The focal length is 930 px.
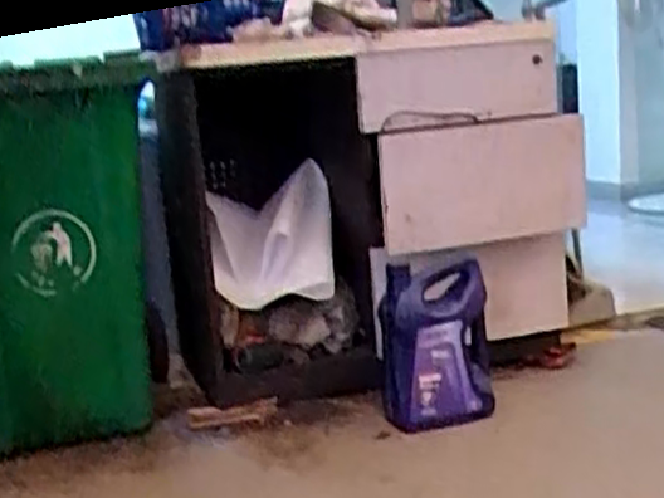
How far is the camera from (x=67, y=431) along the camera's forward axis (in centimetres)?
181.6

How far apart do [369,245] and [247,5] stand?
567 millimetres

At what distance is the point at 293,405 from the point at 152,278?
1.421ft

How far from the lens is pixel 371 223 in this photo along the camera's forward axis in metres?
1.992

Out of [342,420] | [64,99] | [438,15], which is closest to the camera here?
[64,99]

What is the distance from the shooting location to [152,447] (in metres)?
1.907

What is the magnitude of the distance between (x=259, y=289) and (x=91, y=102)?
0.560 m

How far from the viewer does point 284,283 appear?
1.942 m

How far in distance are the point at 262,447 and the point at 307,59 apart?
76.5 centimetres

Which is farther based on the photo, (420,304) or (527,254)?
(527,254)

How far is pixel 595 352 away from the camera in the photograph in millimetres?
2264

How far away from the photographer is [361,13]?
1.741m

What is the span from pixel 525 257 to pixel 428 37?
0.622 m

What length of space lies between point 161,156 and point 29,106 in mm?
445

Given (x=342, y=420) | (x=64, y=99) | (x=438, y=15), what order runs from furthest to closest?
(x=342, y=420) → (x=438, y=15) → (x=64, y=99)

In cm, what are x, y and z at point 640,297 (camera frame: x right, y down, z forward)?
(89.9, 14.1, 276.8)

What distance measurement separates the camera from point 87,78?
156.9 centimetres

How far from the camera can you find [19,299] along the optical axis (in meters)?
1.665

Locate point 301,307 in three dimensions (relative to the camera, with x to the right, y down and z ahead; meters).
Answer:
(-0.068, 0.129, 2.068)

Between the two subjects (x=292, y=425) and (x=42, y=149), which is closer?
(x=42, y=149)

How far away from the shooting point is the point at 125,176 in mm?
1693

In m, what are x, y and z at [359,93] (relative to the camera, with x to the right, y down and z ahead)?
(0.052, -0.297, 1.792)

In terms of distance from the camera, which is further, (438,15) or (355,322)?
(355,322)
